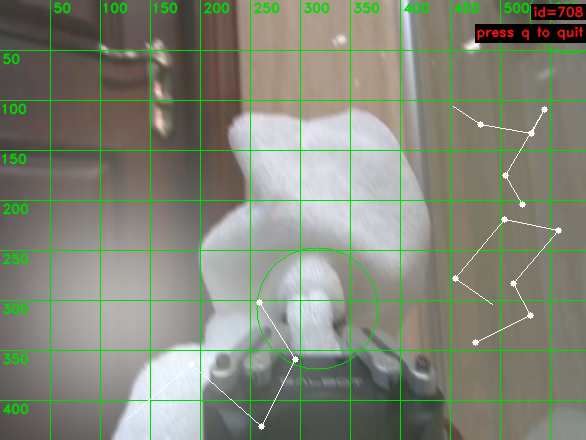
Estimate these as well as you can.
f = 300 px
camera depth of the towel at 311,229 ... 7.8 inches
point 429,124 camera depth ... 35.7 inches
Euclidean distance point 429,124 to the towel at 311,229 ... 33.0 inches
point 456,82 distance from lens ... 41.1 inches
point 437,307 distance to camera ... 31.8 inches
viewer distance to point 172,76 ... 24.4 inches
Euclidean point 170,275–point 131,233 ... 3.6 inches
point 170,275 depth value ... 23.3 inches
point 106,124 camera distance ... 21.9 inches
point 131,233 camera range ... 22.2 inches
